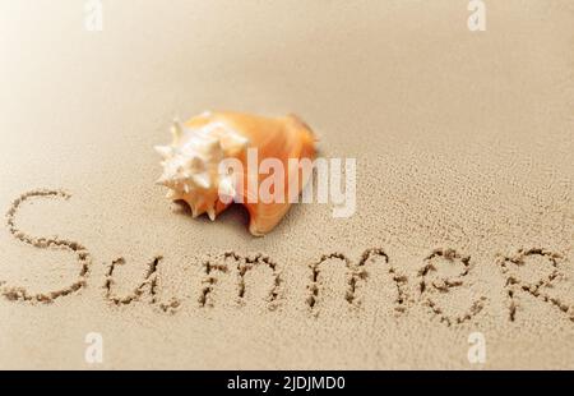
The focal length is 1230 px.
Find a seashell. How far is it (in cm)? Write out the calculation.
Position in the image: (240, 148)
Endpoints: (162, 165), (311, 161)
Apparent size = sqrt((311 - 162)**2 + (165 - 161)**2) = 149 px
Physical size ~ 9.5 cm
Distance = focal length * physical size / apparent size = 1230 * 9.5 / 149 = 78.4 cm
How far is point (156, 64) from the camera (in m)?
0.93
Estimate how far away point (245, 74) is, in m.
0.92
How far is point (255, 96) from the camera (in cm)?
89.9
